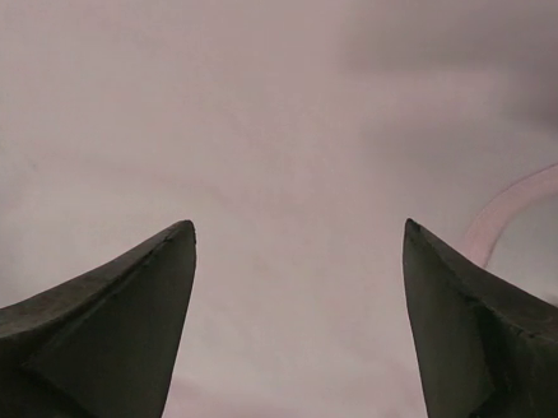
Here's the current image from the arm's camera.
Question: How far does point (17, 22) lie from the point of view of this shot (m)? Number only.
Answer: 0.260

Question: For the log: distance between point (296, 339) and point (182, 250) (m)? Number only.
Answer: 0.173

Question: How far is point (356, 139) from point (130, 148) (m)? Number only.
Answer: 0.127

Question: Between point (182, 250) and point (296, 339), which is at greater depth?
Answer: point (296, 339)

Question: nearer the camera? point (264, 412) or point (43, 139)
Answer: point (43, 139)

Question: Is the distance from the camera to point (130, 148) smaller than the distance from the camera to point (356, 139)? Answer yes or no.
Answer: no

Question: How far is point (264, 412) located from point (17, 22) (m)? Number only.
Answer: 0.277

